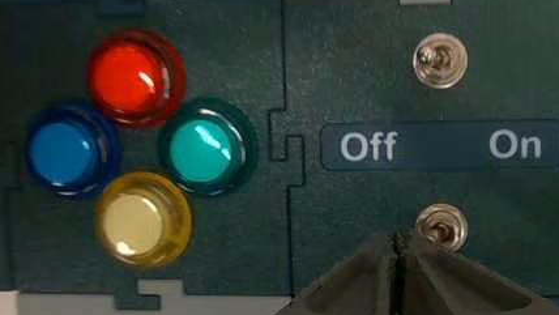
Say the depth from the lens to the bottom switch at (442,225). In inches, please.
around 7.0in
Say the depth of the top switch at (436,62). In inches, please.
around 6.8in
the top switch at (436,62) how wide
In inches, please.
around 0.7in
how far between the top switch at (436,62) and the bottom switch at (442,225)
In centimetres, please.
around 5.2cm
